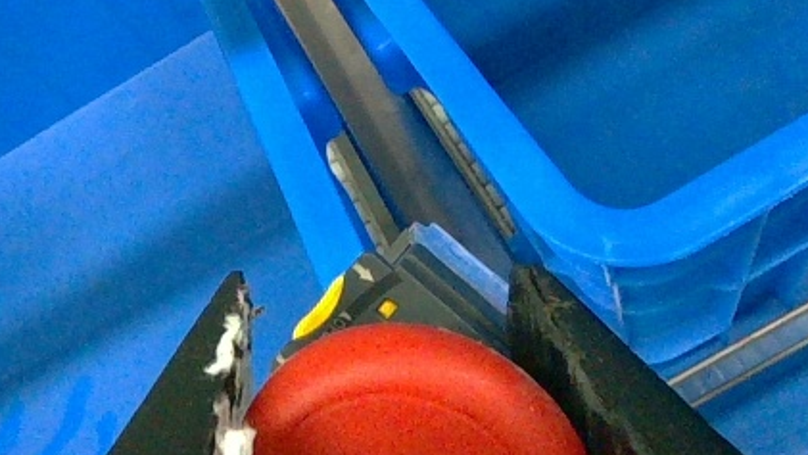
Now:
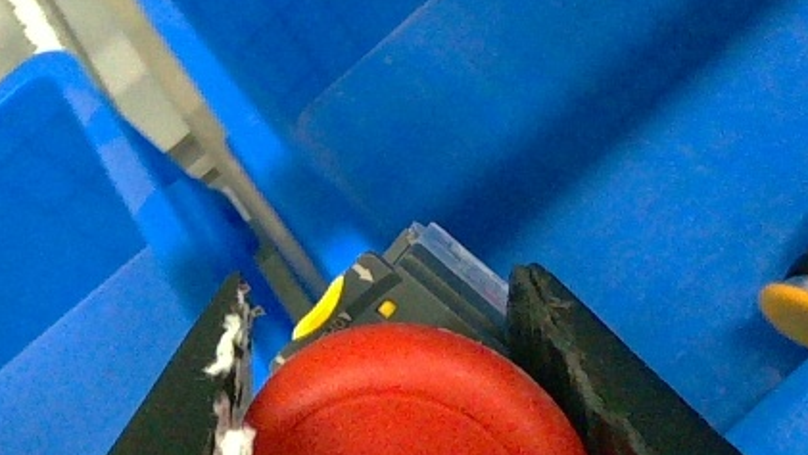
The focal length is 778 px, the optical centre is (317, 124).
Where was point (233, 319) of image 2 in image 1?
on the gripper
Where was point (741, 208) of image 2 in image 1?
[789, 71]
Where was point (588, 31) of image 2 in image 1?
out of view
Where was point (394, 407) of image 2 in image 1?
moved
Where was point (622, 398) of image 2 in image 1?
on the gripper
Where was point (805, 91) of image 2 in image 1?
out of view
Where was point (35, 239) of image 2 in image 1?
[76, 9]
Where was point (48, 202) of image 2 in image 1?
out of view
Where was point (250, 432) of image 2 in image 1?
on the gripper
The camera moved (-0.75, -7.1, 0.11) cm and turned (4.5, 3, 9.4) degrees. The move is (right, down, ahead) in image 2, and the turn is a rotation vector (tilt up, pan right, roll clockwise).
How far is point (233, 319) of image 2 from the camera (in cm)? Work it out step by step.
Same point in image 1: it moves with the camera, so can't triangulate
Estimated depth ~ 8.2 cm
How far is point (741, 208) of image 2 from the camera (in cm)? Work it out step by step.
Same point in image 1: (789, 71)
Lens distortion: small
Corrected for the turn = (789, 71) rotated by (-4.5, -3, -9.4) degrees = (723, 62)
Shift in y = 62 - 208 = -146 px
Pixels from centre = 62 - 124 = -62 px
Depth = (focal length * move down - pixels from centre * move ahead) / shift = (778 * (-7.1) - (-62) * 0.11) / (-146) = (-5523.8 - (-6.82)) / (-146) = -5516.98 / (-146) = 37.8 cm
